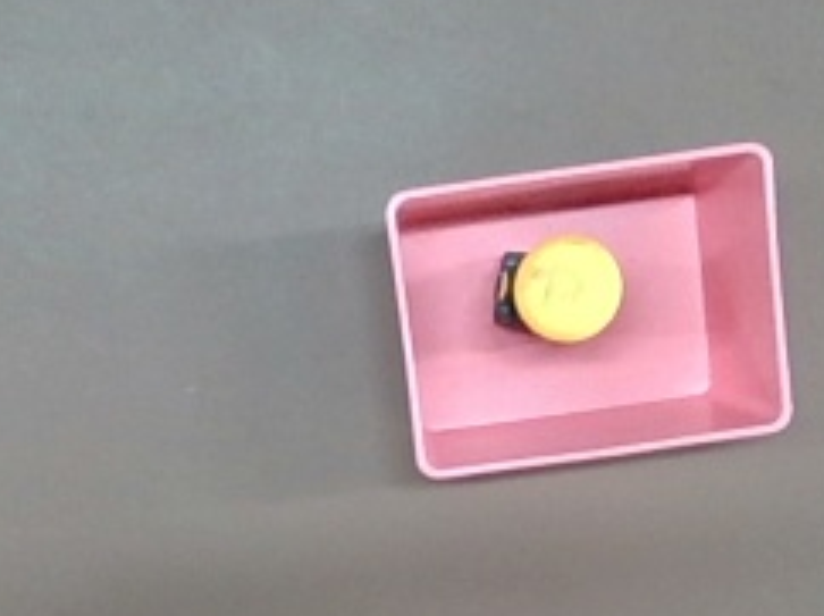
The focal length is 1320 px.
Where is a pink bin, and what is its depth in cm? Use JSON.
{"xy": [733, 328], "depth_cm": 54.4}
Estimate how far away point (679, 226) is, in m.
0.560
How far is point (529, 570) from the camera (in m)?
0.583
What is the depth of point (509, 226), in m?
0.561
